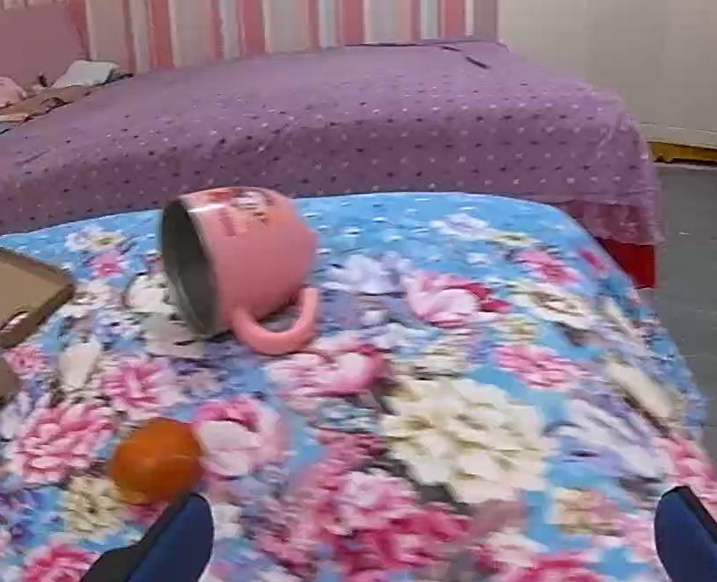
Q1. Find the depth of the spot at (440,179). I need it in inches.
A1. Approximately 36.9 in.

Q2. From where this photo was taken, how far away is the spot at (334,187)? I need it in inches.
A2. Approximately 37.5 in.

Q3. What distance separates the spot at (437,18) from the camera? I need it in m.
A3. Approximately 2.559 m.

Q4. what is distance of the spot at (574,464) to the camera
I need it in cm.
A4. Approximately 18.1 cm.

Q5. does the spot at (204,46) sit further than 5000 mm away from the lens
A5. No.

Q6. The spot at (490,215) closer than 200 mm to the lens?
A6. No.

